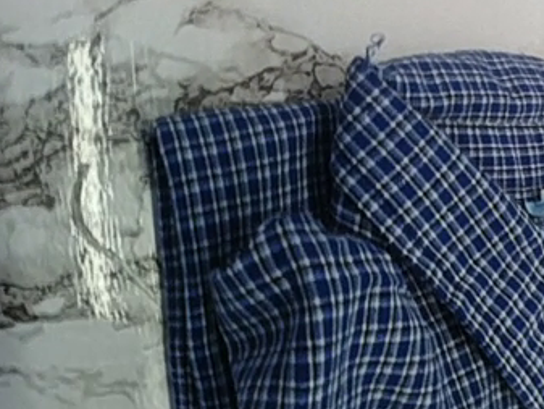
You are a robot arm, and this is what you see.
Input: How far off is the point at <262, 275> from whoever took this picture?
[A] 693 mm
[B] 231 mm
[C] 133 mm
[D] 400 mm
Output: C
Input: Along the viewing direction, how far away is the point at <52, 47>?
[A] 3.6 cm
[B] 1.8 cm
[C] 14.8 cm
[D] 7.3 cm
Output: C
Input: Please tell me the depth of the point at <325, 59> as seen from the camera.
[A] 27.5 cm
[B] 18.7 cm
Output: B
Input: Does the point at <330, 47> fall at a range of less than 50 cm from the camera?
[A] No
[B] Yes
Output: B
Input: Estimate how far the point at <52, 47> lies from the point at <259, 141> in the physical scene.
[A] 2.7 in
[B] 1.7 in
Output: A
